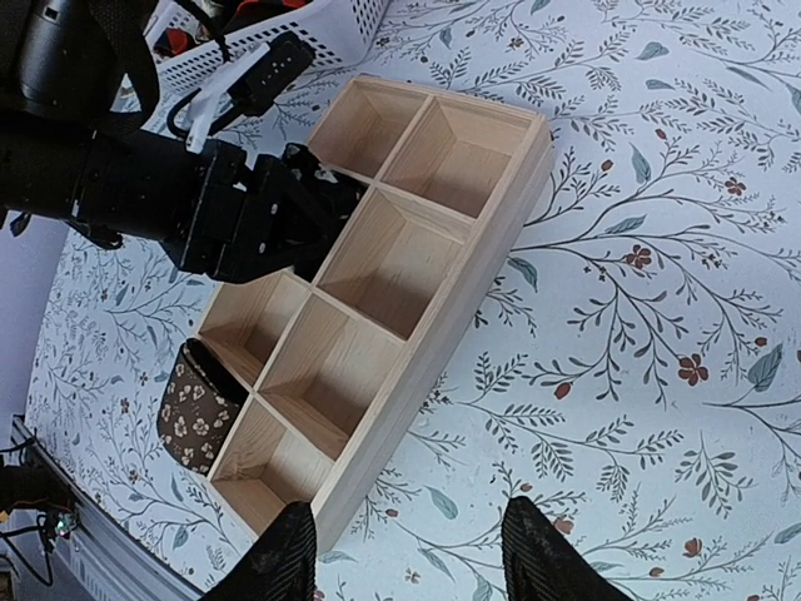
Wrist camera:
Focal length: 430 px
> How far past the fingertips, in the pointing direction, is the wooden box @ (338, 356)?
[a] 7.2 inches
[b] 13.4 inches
a
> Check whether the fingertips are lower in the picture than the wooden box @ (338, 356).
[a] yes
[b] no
a
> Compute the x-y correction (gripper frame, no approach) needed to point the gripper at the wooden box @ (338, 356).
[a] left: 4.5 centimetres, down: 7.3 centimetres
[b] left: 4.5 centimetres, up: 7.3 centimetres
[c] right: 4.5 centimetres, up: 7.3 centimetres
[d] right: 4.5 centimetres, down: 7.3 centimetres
a
